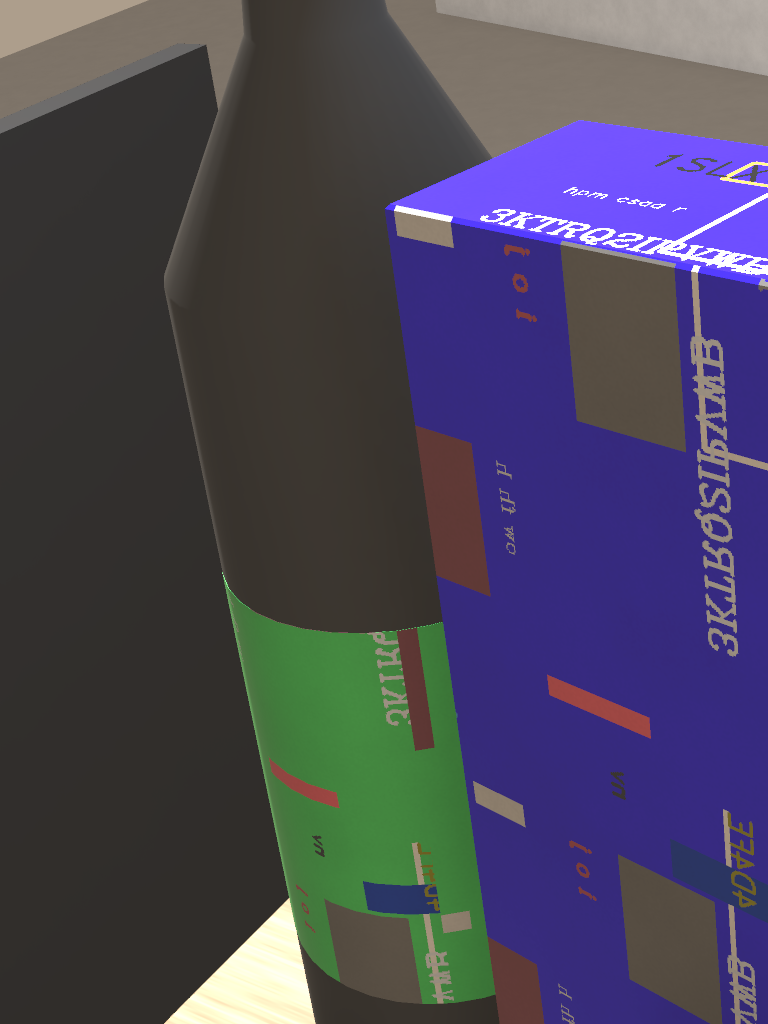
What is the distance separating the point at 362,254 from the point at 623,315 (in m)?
0.090

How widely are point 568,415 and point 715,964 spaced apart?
0.120 metres

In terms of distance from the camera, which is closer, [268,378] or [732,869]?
[732,869]

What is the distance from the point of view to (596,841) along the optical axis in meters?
0.374

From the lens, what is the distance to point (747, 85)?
14.879 ft

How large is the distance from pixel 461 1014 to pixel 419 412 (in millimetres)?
190

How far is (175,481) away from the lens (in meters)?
0.984

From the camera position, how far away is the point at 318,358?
1.258ft

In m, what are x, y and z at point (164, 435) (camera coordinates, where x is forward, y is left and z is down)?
(0.970, 0.119, -0.041)

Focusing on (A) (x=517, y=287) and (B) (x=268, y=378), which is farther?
(B) (x=268, y=378)

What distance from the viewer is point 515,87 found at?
15.791 feet

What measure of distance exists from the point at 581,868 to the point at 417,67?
177mm

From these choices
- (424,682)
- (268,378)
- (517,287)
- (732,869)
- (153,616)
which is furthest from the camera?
(153,616)

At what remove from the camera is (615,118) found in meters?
4.439

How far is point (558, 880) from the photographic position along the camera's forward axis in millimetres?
390

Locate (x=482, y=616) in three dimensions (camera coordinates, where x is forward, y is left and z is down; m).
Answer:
(0.370, -0.020, 0.022)

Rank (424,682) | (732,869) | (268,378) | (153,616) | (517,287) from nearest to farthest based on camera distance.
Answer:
(517,287)
(732,869)
(268,378)
(424,682)
(153,616)

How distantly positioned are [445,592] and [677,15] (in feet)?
15.332

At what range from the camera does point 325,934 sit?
47.5 cm

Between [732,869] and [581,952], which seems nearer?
[732,869]

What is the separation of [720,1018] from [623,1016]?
0.102ft

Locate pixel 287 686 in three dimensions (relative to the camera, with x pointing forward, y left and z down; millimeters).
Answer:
(435, 23, 42)

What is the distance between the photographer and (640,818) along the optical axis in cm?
36.0
